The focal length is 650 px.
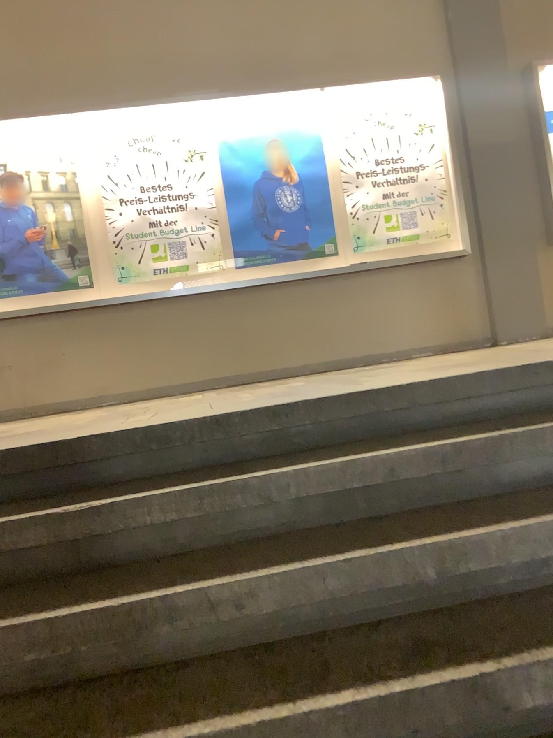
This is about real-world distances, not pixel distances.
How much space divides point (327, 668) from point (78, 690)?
0.52m

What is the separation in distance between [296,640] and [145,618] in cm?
33

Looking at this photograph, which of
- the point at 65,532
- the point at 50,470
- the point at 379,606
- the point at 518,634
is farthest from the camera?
the point at 50,470

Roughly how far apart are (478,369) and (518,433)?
1.19 feet

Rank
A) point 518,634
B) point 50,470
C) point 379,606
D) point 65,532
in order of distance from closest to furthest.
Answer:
point 518,634 < point 379,606 < point 65,532 < point 50,470

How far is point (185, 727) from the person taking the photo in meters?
1.15

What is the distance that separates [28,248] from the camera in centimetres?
493

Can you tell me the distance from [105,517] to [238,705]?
669mm

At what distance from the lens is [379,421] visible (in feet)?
6.81

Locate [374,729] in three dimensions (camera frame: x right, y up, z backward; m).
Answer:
(0.18, -0.66, -1.19)

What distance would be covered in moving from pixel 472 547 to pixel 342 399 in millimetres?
700

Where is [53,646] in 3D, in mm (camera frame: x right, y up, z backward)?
(-476, -592, -1400)

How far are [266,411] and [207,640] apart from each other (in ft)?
2.51

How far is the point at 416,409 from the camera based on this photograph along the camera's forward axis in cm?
209

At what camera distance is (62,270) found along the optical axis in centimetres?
499

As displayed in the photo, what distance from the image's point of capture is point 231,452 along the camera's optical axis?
79.8 inches

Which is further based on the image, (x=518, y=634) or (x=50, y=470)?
(x=50, y=470)

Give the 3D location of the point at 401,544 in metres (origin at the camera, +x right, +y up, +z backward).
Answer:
(0.28, -0.40, -1.48)

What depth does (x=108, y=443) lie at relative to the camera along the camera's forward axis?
1992 mm

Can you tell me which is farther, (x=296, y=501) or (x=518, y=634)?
(x=296, y=501)

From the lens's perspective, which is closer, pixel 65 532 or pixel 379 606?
pixel 379 606

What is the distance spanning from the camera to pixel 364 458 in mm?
1774

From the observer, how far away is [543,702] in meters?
1.23
